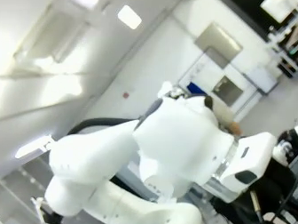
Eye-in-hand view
- Of the two, the spot at pixel (221, 46) and the spot at pixel (13, 17), which is closest to the camera? Reply in plain English.
- The spot at pixel (13, 17).
- Could you check if the spot at pixel (293, 101) is closer to the camera than 10 m? (Y/N)
- Y.
- I wonder if the spot at pixel (271, 2) is further away from the camera than the spot at pixel (253, 18). (Y/N)
- N.
- I want to know how far the spot at pixel (180, 154) is from the camera. In meters, please. Roughly is fine. Reply in plain English.
- It's 0.4 m away.
- The spot at pixel (170, 132) is less than 0.2 m from camera, true? (Y/N)
- N.
